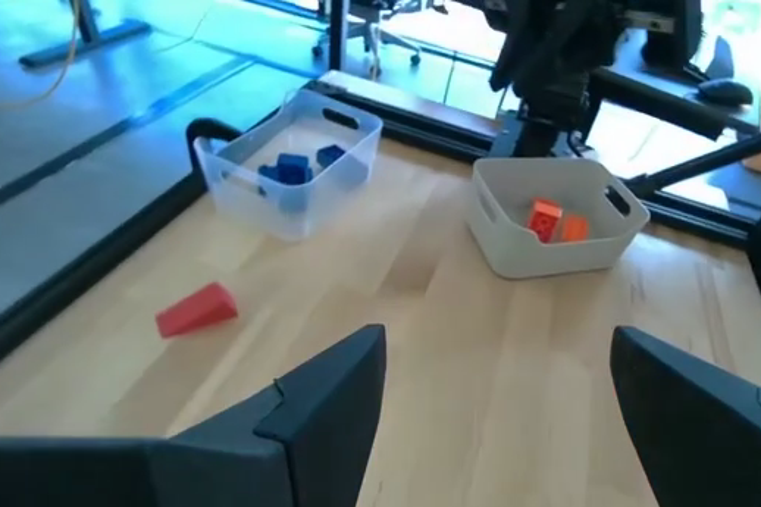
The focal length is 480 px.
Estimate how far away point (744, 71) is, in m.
1.130
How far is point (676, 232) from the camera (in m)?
0.740
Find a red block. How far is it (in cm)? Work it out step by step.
Pixel: (204, 309)
Edges: (156, 322), (231, 297)
Apparent size = √((231 − 156)² + (322 − 297)²) = 79 px
Physical size ≈ 7.1 cm
Depth = focal length × physical size / apparent size = 480 × 7.1 / 79 = 43.1 cm
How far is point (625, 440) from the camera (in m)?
0.449
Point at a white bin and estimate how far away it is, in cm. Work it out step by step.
Pixel: (570, 181)
Edges: (467, 218), (648, 218)
Apparent size = 648 − 467 = 181 px
Physical size ≈ 22.6 cm
Depth = focal length × physical size / apparent size = 480 × 22.6 / 181 = 59.9 cm
